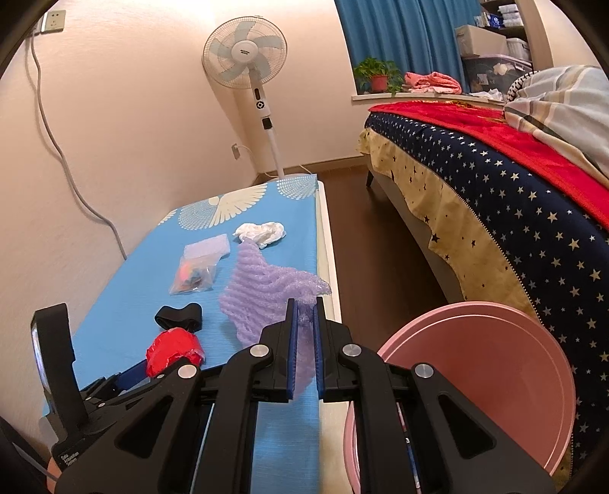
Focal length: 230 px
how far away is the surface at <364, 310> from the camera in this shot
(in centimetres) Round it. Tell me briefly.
The distance between the lens and the surface at <364, 310> is 68cm.

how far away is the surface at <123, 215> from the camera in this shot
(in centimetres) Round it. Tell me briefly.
The distance between the lens and the surface at <123, 215> is 44cm.

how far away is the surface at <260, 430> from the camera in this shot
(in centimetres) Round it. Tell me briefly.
The distance between the lens and the surface at <260, 430> is 15cm.

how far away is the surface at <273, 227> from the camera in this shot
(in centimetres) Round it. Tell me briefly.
The distance between the lens and the surface at <273, 227> is 37cm.

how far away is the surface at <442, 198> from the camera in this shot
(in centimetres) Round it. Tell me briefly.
The distance between the lens and the surface at <442, 198> is 37cm.

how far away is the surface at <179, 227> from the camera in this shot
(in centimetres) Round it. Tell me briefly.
The distance between the lens and the surface at <179, 227> is 53cm.

